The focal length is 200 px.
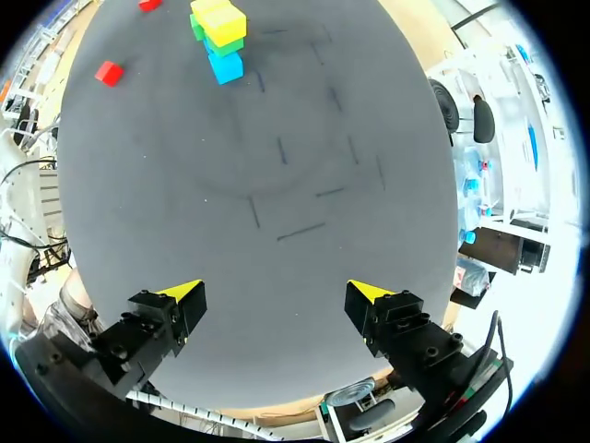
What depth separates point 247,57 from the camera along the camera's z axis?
177 mm

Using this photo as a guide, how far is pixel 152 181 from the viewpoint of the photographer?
18.7 centimetres

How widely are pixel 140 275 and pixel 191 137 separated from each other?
0.187 metres

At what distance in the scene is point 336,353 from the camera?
24.9cm

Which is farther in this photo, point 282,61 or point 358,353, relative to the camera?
point 358,353

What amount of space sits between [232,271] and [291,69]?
24.9 centimetres

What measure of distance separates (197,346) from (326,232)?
25.0 cm

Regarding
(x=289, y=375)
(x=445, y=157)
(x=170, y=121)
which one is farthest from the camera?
(x=289, y=375)

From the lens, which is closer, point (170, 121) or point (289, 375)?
point (170, 121)

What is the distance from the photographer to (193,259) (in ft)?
0.671

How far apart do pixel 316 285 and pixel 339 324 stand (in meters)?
0.082

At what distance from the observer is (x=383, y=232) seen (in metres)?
0.226

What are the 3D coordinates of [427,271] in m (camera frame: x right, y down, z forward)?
(0.236, 0.093, 0.248)

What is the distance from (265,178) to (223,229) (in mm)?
70

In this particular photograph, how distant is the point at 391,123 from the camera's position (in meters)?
0.207

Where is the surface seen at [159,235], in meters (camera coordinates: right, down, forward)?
(-0.147, 0.024, 0.196)

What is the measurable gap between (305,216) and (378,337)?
0.515 feet

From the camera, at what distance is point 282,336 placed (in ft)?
0.762

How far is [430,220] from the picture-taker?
0.234m

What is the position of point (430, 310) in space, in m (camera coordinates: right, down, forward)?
(0.289, 0.186, 0.267)

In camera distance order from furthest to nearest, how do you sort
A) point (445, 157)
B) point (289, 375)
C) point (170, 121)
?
1. point (289, 375)
2. point (445, 157)
3. point (170, 121)

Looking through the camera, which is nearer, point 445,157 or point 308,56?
point 308,56

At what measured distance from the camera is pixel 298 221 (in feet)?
0.695
